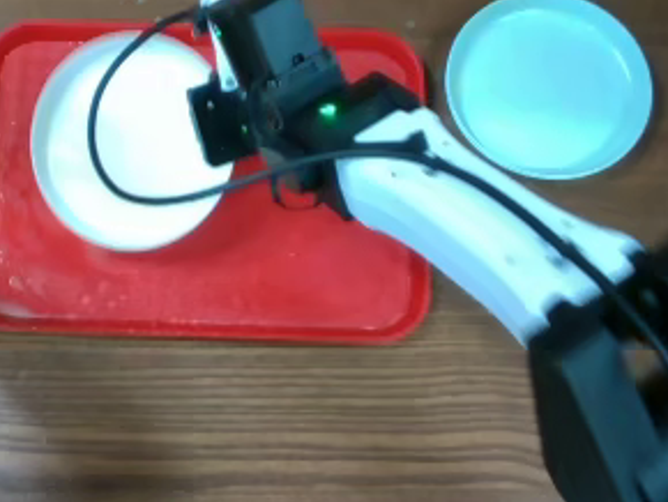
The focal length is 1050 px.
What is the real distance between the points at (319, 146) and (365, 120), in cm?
3.1
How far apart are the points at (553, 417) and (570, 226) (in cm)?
9.4
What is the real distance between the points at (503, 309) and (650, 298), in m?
0.068
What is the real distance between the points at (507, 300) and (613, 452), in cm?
8.5
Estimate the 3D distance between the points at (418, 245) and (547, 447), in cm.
13.4
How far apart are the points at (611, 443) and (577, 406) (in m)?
0.026
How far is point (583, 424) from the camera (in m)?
0.460
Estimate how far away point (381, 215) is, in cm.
60.4
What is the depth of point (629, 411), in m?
0.466
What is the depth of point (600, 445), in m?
0.464
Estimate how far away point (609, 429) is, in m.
0.464
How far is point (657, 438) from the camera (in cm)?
47.9
